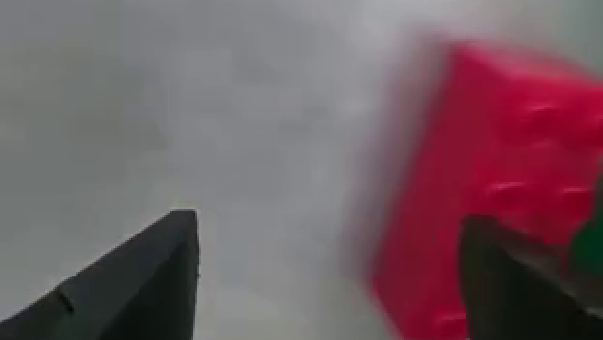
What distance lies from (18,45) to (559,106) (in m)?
0.098

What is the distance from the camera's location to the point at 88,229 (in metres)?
0.127

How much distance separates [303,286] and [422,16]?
0.218 ft

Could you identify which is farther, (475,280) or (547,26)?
(547,26)

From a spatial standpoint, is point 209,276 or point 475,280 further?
point 209,276

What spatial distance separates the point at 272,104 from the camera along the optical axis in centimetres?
12.3

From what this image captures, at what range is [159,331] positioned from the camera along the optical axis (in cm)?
8.0

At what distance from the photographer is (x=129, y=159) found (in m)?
0.121

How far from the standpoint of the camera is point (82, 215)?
0.408 feet

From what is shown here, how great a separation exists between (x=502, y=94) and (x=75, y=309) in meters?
0.085

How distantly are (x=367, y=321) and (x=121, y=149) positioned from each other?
0.251 feet

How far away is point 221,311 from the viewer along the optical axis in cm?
14.6

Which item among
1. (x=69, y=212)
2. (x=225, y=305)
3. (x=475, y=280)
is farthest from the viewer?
(x=225, y=305)

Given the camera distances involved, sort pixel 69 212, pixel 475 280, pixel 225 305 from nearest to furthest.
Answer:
pixel 475 280, pixel 69 212, pixel 225 305

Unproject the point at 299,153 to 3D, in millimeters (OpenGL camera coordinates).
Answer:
(-1, 4, -131)

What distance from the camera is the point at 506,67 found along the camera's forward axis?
12.1cm

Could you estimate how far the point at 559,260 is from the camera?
0.281ft

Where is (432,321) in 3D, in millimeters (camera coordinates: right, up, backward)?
(28, -32, -141)

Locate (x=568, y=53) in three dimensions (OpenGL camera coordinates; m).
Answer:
(0.057, 0.025, -0.136)

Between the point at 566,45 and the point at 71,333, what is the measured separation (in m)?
0.115

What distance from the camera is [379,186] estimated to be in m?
0.140

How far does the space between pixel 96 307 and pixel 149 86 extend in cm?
5.5

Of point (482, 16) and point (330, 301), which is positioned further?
point (330, 301)
